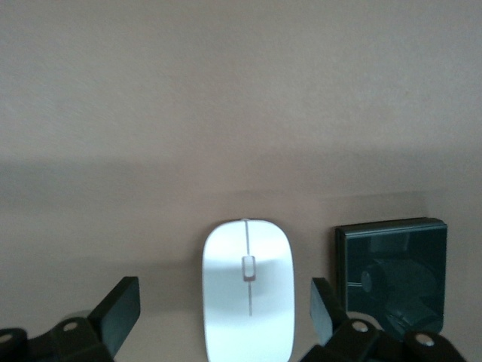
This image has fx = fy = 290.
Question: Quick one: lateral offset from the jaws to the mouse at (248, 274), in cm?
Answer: 1.4 cm to the right

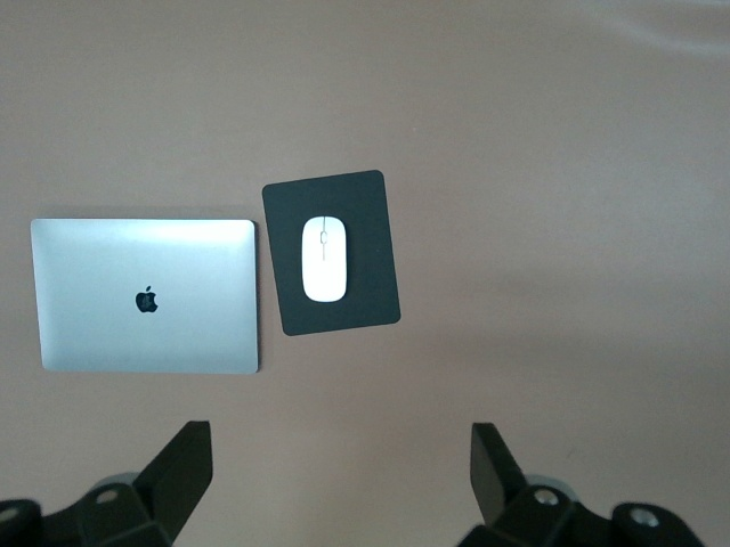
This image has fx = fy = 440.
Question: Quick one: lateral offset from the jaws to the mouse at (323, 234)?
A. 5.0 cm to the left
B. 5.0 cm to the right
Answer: A

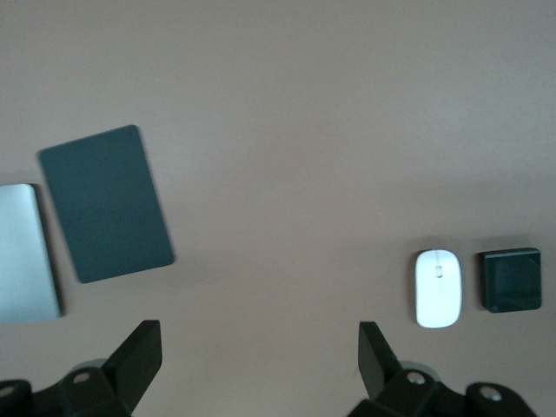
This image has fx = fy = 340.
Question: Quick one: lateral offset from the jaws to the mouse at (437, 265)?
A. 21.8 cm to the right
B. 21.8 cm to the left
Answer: A

